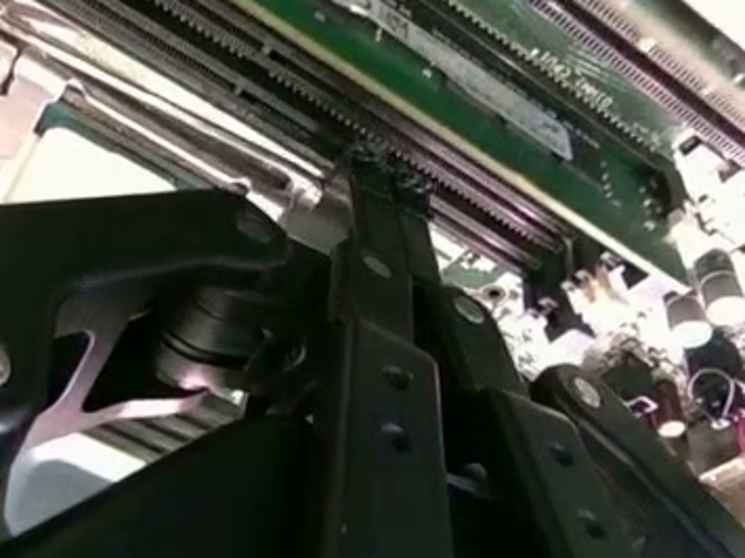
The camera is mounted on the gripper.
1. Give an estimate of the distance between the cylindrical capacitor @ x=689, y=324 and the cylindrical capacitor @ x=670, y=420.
2.9 centimetres
